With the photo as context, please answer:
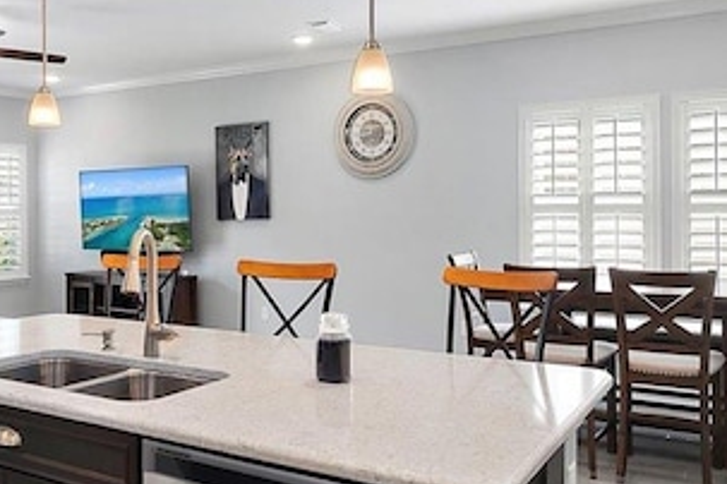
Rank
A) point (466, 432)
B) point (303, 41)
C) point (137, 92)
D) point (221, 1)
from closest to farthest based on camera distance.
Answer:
point (466, 432)
point (221, 1)
point (303, 41)
point (137, 92)

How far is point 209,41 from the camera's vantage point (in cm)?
599

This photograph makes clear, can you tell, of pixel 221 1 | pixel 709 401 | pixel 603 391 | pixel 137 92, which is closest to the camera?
pixel 603 391

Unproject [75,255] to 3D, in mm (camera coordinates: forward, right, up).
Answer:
(7953, -3013, -135)

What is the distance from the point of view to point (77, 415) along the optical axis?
5.48ft

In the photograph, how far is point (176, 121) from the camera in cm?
732

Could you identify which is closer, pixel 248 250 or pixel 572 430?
pixel 572 430

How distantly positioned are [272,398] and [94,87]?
6.76m

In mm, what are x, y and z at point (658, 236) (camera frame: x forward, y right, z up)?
(5395, 1902, 49)

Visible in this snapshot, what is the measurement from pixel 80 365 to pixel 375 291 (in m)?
4.19

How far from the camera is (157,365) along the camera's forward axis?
7.16ft

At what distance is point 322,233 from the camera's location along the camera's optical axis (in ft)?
21.7

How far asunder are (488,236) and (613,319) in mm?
1636

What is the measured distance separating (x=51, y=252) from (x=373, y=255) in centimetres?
384

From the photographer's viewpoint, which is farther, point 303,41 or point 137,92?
point 137,92

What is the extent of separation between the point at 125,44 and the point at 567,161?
344cm

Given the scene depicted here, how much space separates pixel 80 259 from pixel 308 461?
712cm

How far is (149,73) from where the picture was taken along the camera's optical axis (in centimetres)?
720

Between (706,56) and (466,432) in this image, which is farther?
(706,56)

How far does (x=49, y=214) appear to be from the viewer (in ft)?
26.8

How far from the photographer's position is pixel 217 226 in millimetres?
7137

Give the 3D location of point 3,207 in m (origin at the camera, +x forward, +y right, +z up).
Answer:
(7.88, -3.77, 0.36)

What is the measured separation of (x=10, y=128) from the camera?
7.93 metres
